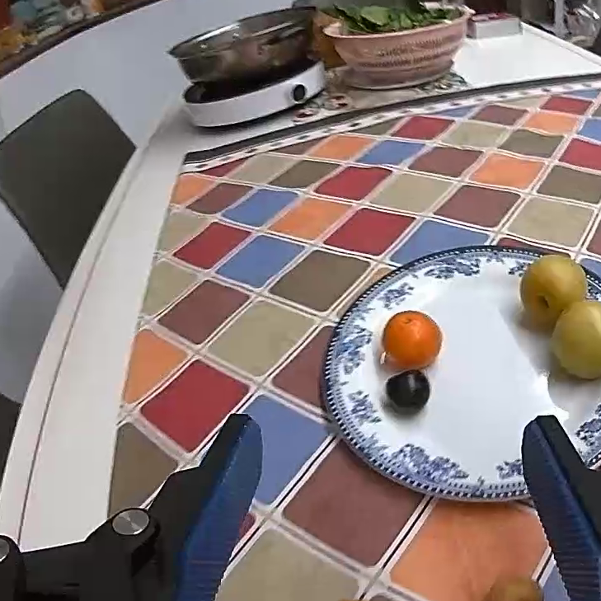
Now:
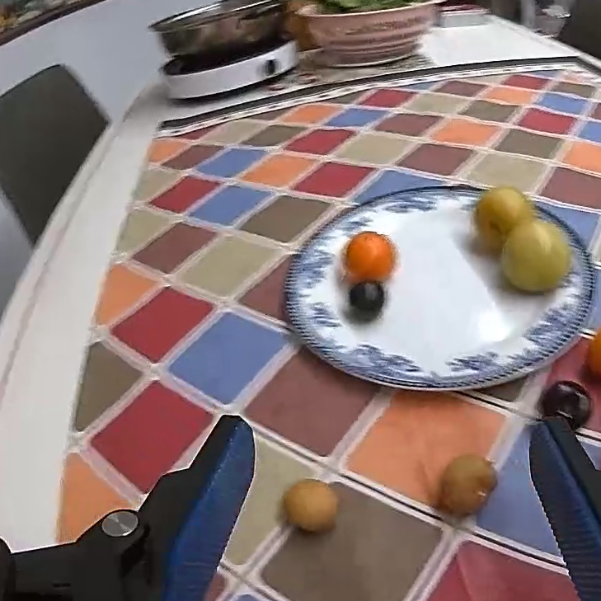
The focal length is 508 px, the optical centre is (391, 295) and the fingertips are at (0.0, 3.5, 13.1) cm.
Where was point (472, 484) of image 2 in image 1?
out of view
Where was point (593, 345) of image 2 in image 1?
out of view
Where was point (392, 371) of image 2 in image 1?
[437, 477]
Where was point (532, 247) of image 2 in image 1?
[586, 330]
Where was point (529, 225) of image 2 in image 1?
[583, 308]
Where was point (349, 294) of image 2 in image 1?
[390, 384]
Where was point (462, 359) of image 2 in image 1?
[510, 462]
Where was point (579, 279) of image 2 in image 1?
out of view
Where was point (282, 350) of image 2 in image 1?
[321, 446]
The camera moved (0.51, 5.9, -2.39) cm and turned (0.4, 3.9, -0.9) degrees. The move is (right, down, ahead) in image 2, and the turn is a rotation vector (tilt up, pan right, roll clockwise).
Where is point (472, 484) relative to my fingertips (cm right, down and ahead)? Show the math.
In image 1: out of view, so can't triangulate
Depth ≈ 22.1 cm
Right of the camera ≈ 3.7 cm
Down from the camera ≈ 8.8 cm
From the fingertips = (right, down, depth) - fingertips = (3.7, 8.8, 22.1) - (0.0, 3.5, 13.1) = (3.7, 5.3, 9.0) cm
If I closed now, would that point be between the fingertips? no
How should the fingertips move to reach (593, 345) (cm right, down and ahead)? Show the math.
In image 1: out of view, so can't triangulate
Depth ≈ 27.9 cm
Right of the camera ≈ 11.8 cm
Down from the camera ≈ 3.0 cm
From the fingertips = (right, down, depth) - fingertips = (11.8, 3.0, 27.9) - (0.0, 3.5, 13.1) = (11.8, -0.5, 14.8) cm
If I closed now, would that point be between the fingertips? no
